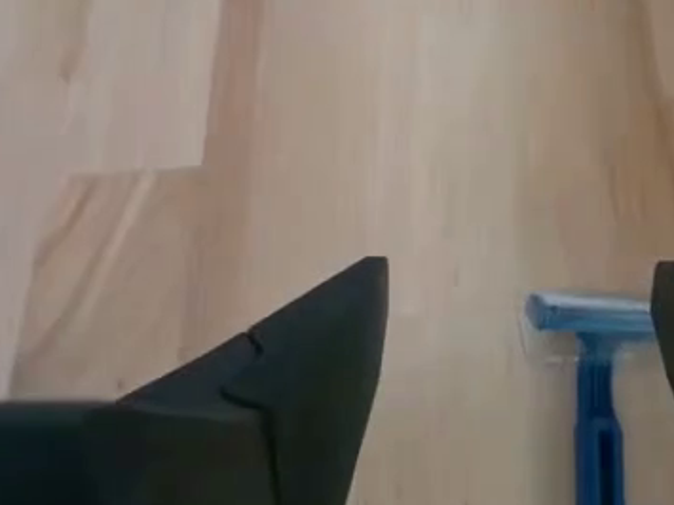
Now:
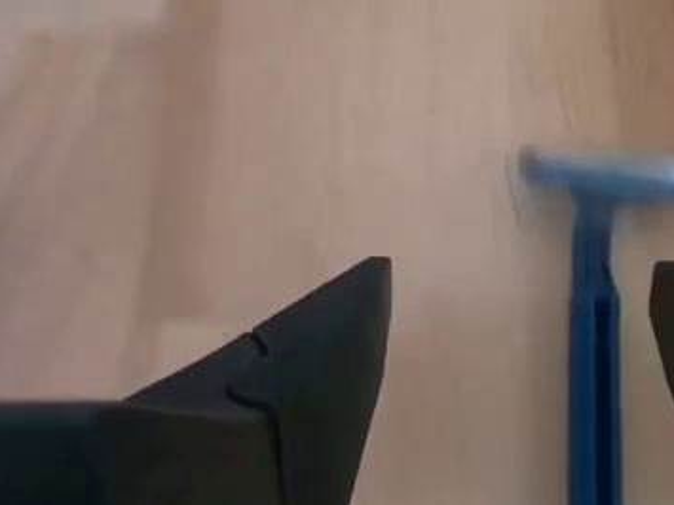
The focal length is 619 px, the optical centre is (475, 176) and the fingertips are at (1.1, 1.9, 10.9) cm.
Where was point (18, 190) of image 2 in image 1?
[62, 320]
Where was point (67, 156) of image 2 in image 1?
[109, 286]
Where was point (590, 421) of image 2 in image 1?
out of view
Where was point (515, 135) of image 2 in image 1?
[524, 283]
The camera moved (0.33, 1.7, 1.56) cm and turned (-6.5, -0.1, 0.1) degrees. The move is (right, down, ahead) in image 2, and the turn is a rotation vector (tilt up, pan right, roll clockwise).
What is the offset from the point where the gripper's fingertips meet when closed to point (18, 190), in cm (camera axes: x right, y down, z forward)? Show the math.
Match in image 1: (62, 320)
Lens distortion: small
Corrected for the turn = (62, 320) rotated by (6.5, 0.1, -0.1) degrees = (72, 248)
Parallax in y = 248 − 190 = 58 px
Pixels from centre = 248 − 176 = 72 px
Depth = (focal length × move down − pixels from centre × move ahead) / parallax = (619 × 1.7 − 72 × 1.56) / 58 = (1052.3 − 112.32) / 58 = 939.98 / 58 = 16.2 cm
Right of the camera = (x − centre x) × depth / focal length = (18 − 475) × 16.2 / 619 = -12.0 cm
Down from the camera = (y − centre y) × depth / focal length = (190 − 176) × 16.2 / 619 = 0.4 cm
From the fingertips = (right, down, depth) − fingertips = (-12.0, 0.4, 16.2) − (1.1, 1.9, 10.9) = (-13.1, -1.5, 5.3) cm
Would the fingertips close on that exact spot? no
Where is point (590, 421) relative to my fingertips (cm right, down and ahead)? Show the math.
Match in image 1: out of view, so can't triangulate
Depth by eye ≈ 13.1 cm
Right of the camera = (x − centre x) × depth / focal length = (590 − 475) × 13.1 / 619 = 2.4 cm
Down from the camera = (y − centre y) × depth / focal length = (421 − 176) × 13.1 / 619 = 5.2 cm
From the fingertips = (right, down, depth) − fingertips = (2.4, 5.2, 13.1) − (1.1, 1.9, 10.9) = (1.3, 3.3, 2.2) cm
Would the fingertips close on that exact spot? no
